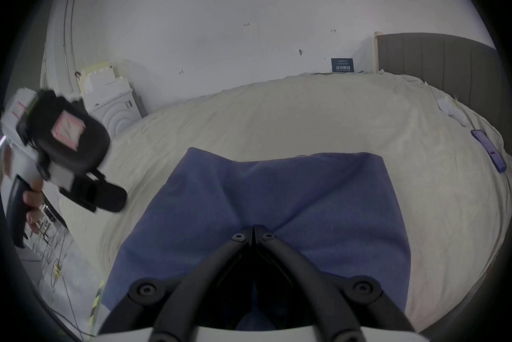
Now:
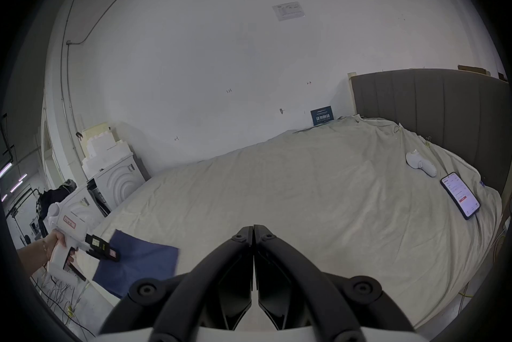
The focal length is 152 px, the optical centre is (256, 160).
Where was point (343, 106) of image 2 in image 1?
[365, 62]
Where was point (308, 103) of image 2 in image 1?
[329, 51]
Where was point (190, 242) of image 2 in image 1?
[179, 147]
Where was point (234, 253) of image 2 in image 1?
on the gripper
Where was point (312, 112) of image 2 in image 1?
[332, 60]
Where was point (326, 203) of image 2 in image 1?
[364, 112]
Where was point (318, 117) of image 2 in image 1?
[338, 66]
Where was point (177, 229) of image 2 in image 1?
[166, 139]
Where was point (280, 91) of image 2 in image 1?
[301, 33]
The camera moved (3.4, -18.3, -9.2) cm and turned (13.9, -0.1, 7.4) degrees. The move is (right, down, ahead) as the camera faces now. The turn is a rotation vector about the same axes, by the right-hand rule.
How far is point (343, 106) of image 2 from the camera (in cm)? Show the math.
Same point in image 1: (365, 62)
Lens distortion: too large to triangulate
Estimated depth ≈ 105.1 cm
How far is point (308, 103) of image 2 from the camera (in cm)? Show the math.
Same point in image 1: (329, 51)
Lens distortion: too large to triangulate
Estimated depth ≈ 108.2 cm
